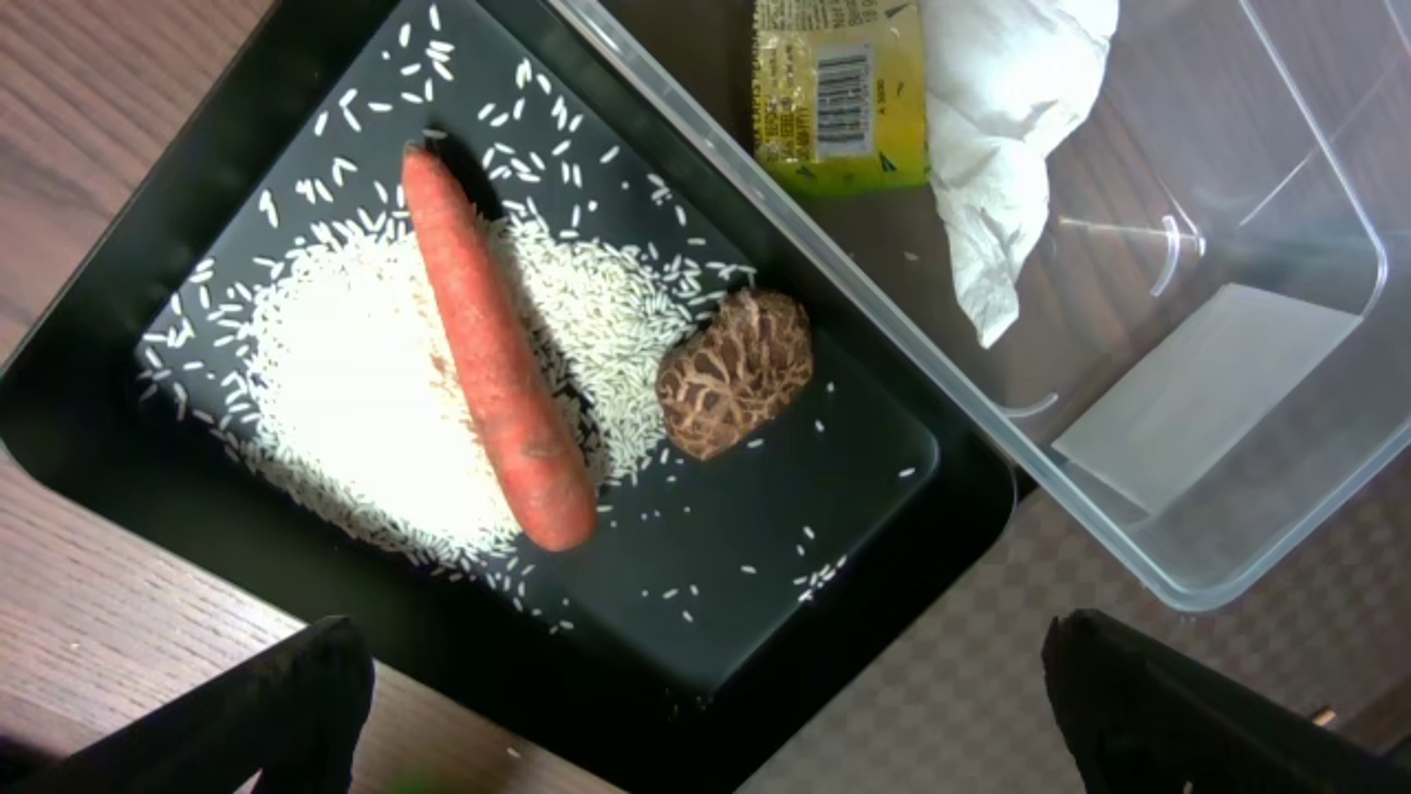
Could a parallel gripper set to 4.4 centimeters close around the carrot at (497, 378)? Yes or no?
yes
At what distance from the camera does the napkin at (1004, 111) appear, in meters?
0.225
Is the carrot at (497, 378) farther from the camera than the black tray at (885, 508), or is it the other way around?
black tray
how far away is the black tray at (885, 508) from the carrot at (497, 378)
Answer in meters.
0.165
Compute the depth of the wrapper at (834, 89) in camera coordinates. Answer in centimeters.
20.9
